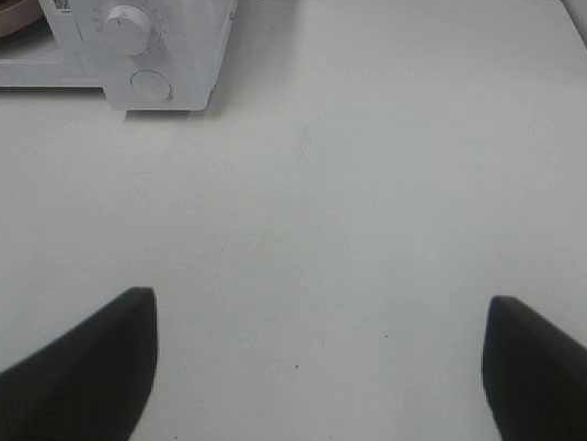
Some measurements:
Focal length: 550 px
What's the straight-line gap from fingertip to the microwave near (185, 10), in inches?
15.6 inches

